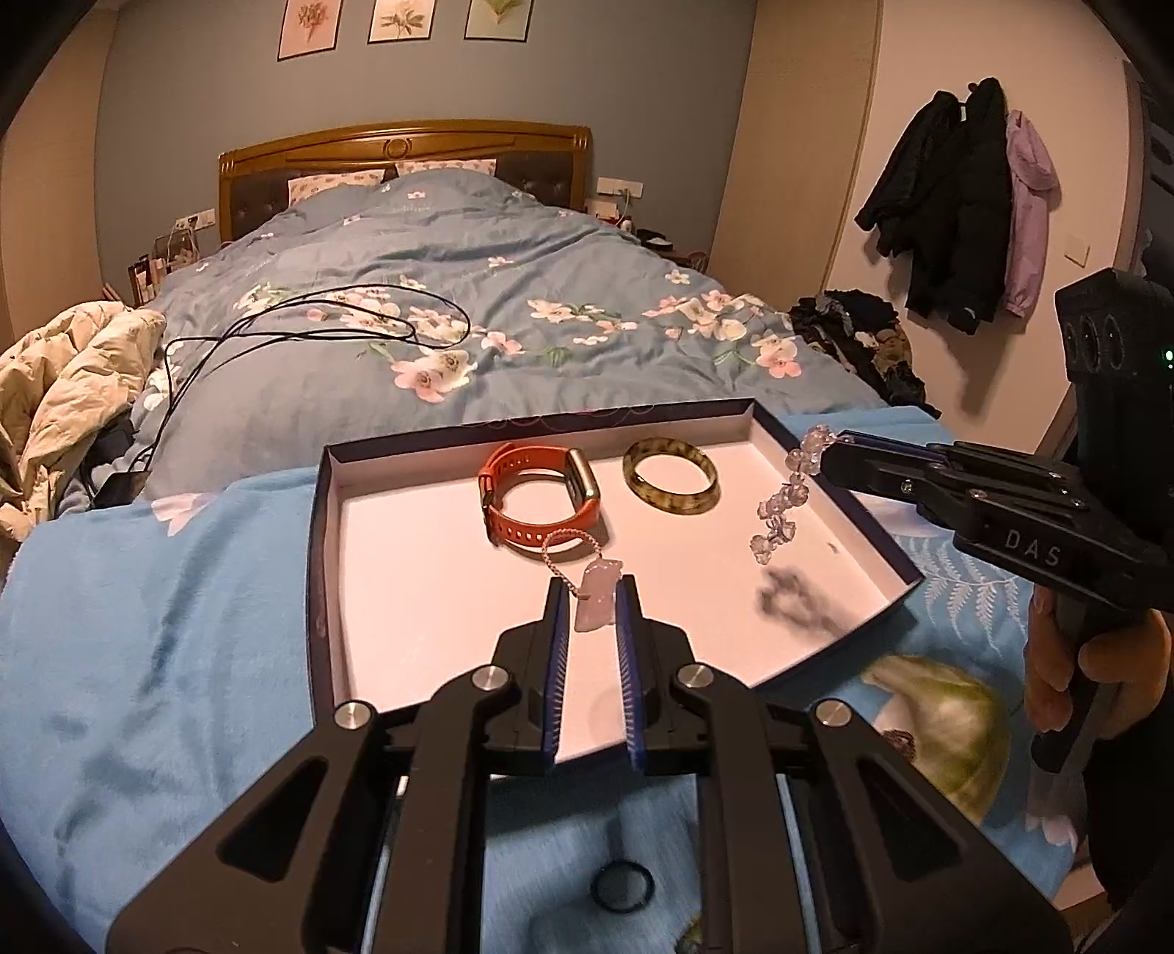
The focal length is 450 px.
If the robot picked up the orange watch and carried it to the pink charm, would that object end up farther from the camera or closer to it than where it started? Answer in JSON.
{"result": "closer"}

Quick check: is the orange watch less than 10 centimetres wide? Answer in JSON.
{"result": true}

